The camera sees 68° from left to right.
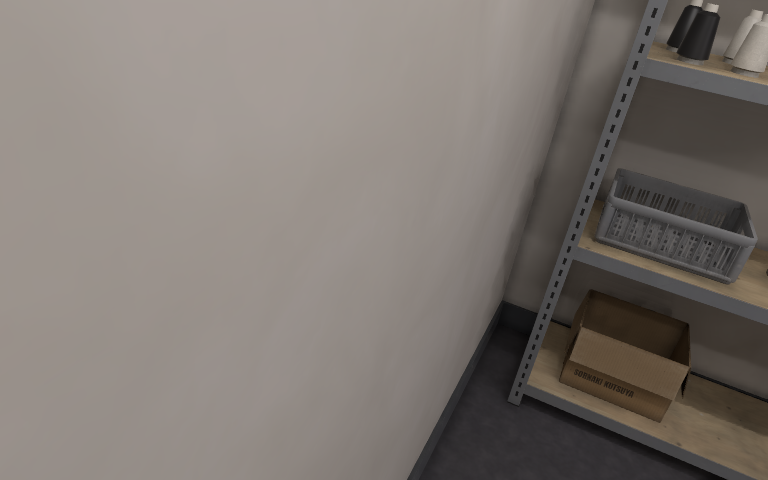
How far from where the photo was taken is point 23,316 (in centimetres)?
21.9

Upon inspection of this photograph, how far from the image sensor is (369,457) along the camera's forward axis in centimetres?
90.1

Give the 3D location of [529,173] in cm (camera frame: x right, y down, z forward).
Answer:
(41.0, -18.8, 160.8)

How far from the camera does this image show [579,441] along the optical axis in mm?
1733

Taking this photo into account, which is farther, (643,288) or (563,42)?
(643,288)

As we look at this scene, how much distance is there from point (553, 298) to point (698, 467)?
0.702 metres

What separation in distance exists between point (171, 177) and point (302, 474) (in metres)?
0.442

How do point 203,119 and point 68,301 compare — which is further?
point 203,119

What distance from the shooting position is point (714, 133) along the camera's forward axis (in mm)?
1660

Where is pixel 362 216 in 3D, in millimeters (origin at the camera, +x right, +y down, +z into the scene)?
(-19, -21, 517)

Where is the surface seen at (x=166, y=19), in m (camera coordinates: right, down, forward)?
(-0.089, -0.091, 0.235)

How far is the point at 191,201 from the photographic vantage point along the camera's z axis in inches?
11.35

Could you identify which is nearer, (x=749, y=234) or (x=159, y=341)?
(x=159, y=341)

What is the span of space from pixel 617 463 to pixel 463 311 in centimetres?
79.1

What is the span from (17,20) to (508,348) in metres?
2.036

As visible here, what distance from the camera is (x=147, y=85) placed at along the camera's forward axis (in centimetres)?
23.7

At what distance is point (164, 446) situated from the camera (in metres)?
0.342

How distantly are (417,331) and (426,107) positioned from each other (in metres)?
0.438

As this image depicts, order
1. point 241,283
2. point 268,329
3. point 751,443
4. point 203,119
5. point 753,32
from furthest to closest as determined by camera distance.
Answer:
point 751,443, point 753,32, point 268,329, point 241,283, point 203,119

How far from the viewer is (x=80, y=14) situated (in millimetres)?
199

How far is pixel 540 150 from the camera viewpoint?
1668 millimetres

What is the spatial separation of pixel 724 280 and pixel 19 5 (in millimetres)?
1628

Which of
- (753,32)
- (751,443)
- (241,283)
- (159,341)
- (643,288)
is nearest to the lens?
(159,341)
